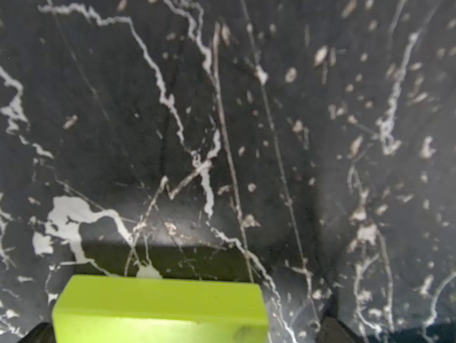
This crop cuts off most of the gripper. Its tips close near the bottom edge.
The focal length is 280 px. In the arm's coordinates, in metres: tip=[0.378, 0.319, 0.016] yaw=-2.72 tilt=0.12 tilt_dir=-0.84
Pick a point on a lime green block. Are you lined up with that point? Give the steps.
Lime green block: at (145, 335)
Where the gripper would land: (194, 333)
Offset right in the picture: about -0.013 m
Offset up in the picture: about 0.015 m
Picture right, in the arm's axes = (cos(yaw), sin(yaw)) = (cos(-2.72), sin(-2.72)) = (-0.912, -0.409)
Picture up, in the arm's axes = (-sin(yaw), cos(yaw)) = (0.409, -0.912)
Move = offset right * picture right + offset up * picture up = -0.013 * (-0.912, -0.409) + 0.015 * (0.409, -0.912) = (0.018, -0.008) m
Target = tip + move = (0.378, 0.319) + (0.018, -0.008) = (0.396, 0.311) m
Distance to move = sqrt(0.018^2 + (-0.008)^2) = 0.01970 m
Lined up (within 0.02 m)? 0.01970 < 0.02, so yes
